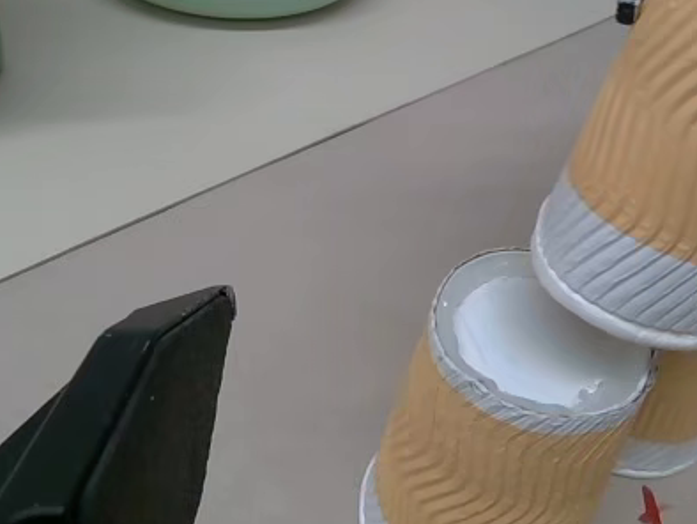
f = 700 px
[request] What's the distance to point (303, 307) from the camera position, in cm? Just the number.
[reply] 27.0
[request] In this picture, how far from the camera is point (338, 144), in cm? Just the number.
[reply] 35.4
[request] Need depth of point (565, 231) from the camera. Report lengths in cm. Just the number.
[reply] 14.4
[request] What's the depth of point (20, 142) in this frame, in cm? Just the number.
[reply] 33.8
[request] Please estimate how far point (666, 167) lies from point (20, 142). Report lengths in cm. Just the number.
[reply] 30.1
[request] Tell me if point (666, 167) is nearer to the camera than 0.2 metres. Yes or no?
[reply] Yes
